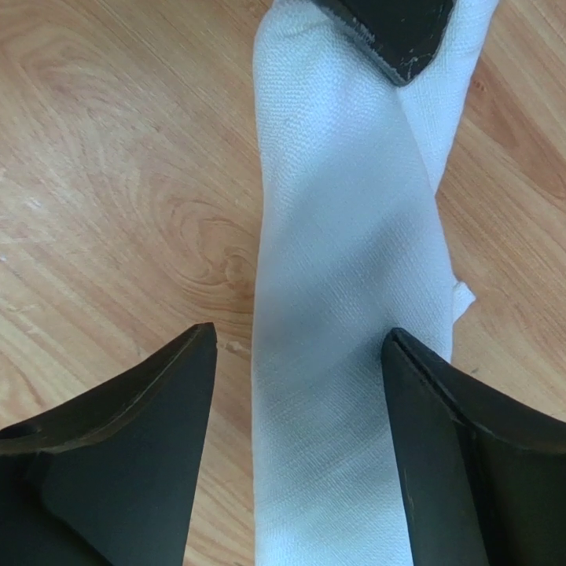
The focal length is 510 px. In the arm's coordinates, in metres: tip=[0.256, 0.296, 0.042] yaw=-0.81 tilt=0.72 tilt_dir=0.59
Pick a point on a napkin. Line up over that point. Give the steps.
Napkin: at (341, 271)
Going straight down, the gripper lands at: (298, 339)
Offset right in the picture: about 0.012 m
Offset up in the picture: about 0.021 m
Picture right, in the arm's axes = (cos(yaw), sin(yaw)) = (cos(-0.81), sin(-0.81)) = (0.689, -0.724)
Picture up, in the arm's axes = (-sin(yaw), cos(yaw)) = (0.724, 0.689)
Move = offset right * picture right + offset up * picture up = 0.012 * (0.689, -0.724) + 0.021 * (0.724, 0.689) = (0.023, 0.006) m
Target = tip + move = (0.256, 0.296) + (0.023, 0.006) = (0.279, 0.302) m
Distance to move = sqrt(0.023^2 + 0.006^2) = 0.024 m
Lined up to begin with (within 0.02 m)? 0.024 >= 0.02, so no
